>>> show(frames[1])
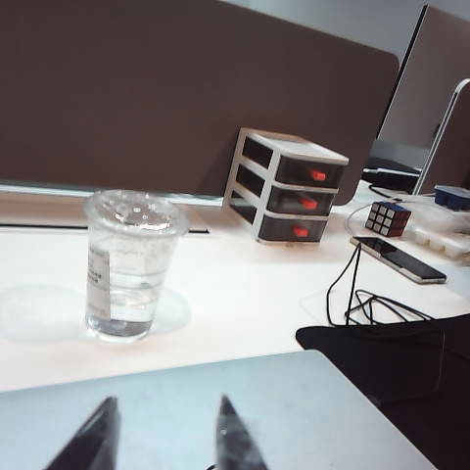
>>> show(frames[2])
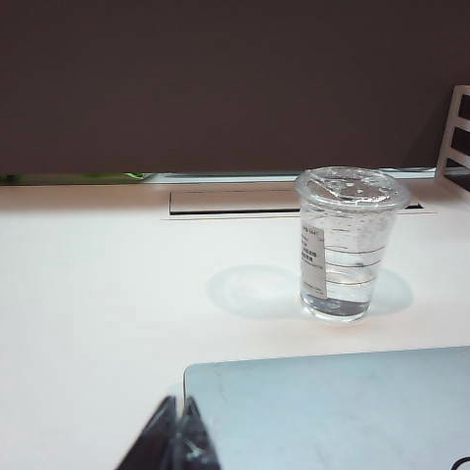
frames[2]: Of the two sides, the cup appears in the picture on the right.
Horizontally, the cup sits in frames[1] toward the left.
